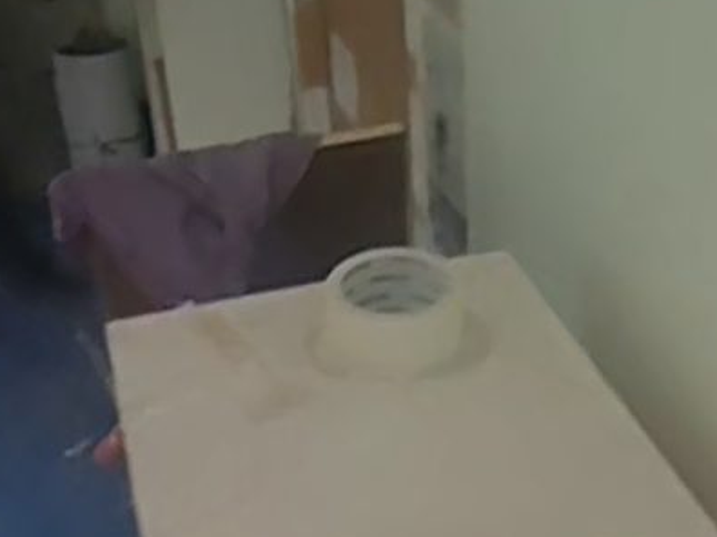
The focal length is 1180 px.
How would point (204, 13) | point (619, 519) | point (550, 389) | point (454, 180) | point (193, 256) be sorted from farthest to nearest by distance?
point (204, 13) → point (454, 180) → point (193, 256) → point (550, 389) → point (619, 519)

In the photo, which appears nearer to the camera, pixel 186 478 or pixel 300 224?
pixel 186 478

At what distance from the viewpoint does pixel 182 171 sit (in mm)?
1118

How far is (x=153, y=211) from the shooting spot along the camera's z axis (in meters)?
1.11

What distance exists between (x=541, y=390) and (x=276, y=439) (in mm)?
184

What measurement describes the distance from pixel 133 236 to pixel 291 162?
16.7 cm

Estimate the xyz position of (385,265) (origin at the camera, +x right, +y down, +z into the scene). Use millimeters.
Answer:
(20, -2, 869)

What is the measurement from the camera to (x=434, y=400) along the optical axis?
0.81 m

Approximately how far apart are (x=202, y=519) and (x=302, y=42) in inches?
61.43

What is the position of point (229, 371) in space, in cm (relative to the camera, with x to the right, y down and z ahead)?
(-9.1, 7.3, 83.4)

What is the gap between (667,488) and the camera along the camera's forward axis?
29.52 inches

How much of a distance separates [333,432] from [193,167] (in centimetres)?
42.0

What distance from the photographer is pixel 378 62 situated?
77.94 inches

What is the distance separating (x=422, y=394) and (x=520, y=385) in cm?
6.7

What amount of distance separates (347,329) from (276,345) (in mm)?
53

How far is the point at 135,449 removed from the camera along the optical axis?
30.38 inches

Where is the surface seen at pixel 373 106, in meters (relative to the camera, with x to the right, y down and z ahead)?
(0.024, -0.276, 2.021)

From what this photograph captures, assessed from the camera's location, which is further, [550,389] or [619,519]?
[550,389]

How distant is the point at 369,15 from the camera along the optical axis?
6.424ft

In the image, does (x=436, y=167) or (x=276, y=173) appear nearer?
(x=276, y=173)

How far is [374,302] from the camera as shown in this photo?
2.840ft

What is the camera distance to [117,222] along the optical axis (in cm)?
111.6

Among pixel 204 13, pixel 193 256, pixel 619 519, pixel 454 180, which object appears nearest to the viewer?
pixel 619 519
